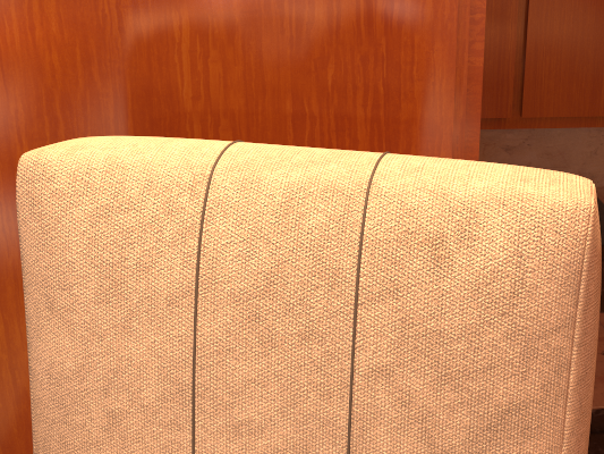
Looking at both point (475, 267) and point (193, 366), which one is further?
point (193, 366)

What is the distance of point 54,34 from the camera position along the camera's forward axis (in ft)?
4.36

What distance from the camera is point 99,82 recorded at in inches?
53.2

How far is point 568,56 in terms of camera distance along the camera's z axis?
3581 mm

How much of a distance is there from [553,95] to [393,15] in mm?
2441

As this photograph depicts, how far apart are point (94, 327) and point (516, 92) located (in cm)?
294

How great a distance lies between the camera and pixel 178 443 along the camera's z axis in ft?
3.06

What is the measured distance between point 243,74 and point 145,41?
132 mm

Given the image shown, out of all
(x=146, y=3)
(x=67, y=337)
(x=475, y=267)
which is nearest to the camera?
(x=475, y=267)

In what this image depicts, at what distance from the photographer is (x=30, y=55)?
1336mm

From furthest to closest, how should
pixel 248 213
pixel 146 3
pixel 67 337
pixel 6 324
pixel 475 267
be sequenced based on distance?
pixel 6 324, pixel 146 3, pixel 67 337, pixel 248 213, pixel 475 267

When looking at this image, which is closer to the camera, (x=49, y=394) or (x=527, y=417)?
(x=527, y=417)

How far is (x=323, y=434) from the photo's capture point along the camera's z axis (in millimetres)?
890

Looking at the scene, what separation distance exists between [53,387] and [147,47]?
0.53 meters

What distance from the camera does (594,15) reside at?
3.53m

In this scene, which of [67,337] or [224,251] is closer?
[224,251]

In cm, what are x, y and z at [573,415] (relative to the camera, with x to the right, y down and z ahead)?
(24, 17, 87)

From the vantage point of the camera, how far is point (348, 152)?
0.93 metres

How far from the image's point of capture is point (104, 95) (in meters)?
1.36

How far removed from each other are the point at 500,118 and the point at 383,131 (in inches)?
94.1

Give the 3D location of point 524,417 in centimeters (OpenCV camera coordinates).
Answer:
(19, 16, 85)

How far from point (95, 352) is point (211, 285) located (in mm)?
136

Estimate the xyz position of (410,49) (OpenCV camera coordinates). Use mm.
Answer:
(147, -239, 1350)
